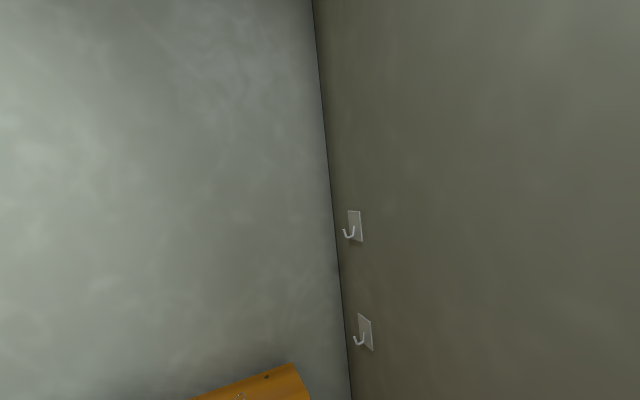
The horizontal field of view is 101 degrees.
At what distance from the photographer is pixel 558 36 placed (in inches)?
4.92

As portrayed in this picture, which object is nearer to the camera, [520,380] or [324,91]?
[520,380]

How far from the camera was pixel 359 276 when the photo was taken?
0.324 meters

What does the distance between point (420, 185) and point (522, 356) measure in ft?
0.414

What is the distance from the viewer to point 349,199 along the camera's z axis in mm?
326

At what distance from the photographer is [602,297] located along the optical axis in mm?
121

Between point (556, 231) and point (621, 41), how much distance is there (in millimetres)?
85

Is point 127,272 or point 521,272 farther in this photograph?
point 127,272

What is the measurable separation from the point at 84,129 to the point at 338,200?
0.935ft

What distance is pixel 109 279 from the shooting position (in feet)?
0.891

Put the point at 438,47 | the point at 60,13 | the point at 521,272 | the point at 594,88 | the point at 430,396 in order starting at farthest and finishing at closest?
the point at 60,13
the point at 430,396
the point at 438,47
the point at 521,272
the point at 594,88

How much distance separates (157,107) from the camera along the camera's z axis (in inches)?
11.38

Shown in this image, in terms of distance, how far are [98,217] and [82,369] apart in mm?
152

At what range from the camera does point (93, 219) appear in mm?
267

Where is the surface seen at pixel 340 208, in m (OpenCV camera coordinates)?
(0.027, 0.011, 0.351)

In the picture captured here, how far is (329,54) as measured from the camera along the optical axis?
0.333m

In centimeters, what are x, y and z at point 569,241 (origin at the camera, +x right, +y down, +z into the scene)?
(12.3, 2.0, 13.0)

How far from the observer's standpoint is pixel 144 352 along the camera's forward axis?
0.283 meters

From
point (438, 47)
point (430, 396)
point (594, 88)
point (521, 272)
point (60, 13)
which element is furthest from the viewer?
point (60, 13)

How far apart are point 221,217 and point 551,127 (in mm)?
301

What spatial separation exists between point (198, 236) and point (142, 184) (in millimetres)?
80

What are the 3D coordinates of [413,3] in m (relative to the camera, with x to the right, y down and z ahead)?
(0.072, -0.151, 0.202)

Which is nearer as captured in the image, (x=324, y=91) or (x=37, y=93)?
(x=37, y=93)
